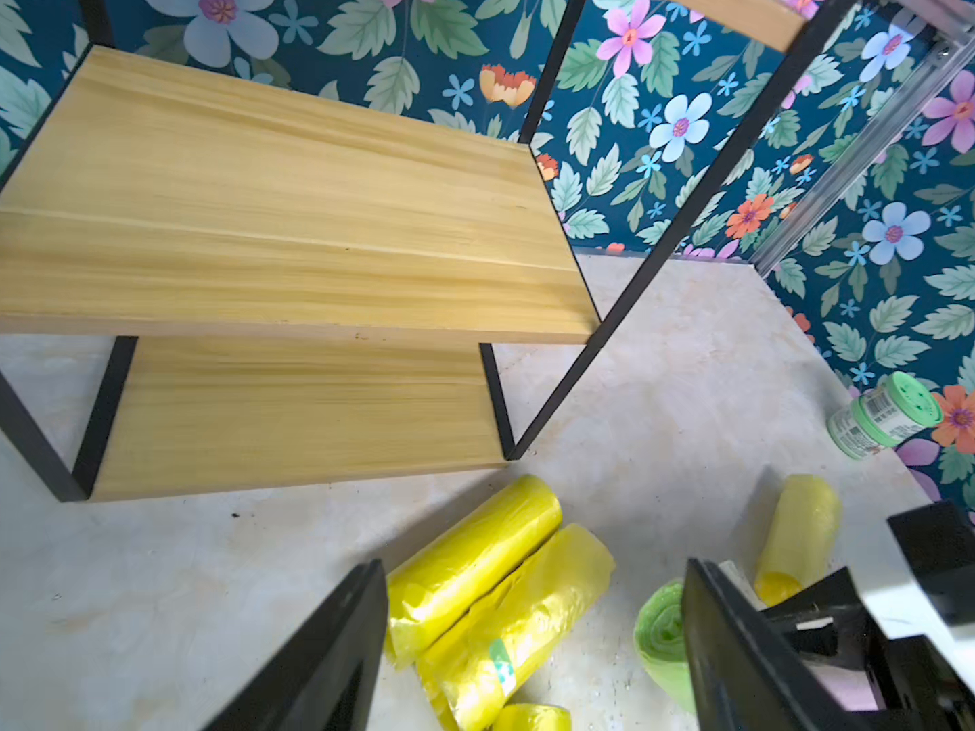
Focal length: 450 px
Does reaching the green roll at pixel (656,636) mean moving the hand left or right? Right, judging by the image.
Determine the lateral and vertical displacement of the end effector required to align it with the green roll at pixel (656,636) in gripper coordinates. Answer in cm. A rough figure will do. Move the gripper 6 centimeters to the right and 15 centimeters down.
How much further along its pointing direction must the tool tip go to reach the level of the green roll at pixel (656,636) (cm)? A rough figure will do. 8 centimeters from the fingertips.
